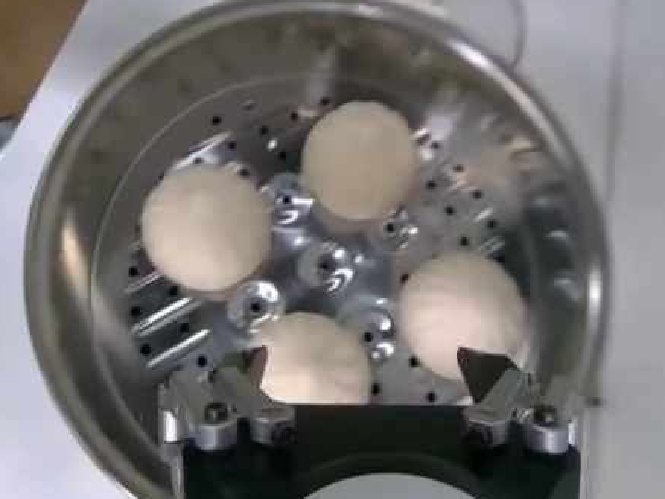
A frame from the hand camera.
Checking: how far is pixel 238,305 from my camera right now? Its depth is about 309 millimeters.
How far back from the lens is pixel 26,200? 468 millimeters, roughly.
At what distance from the camera does pixel 128,332 appear? 295 millimeters or so.
Give me the range from the camera to pixel 653,329. Looks like 483 millimeters.
What's the range from the camera to pixel 530,251? 329 millimeters.
For this image, determine the depth of pixel 107,187. I'd say 307 millimeters.
How far is pixel 440,282 from me, looking through this camera? Looks like 288 millimeters.
Pixel 530,251 is how far from pixel 653,329? It's about 250 millimeters.
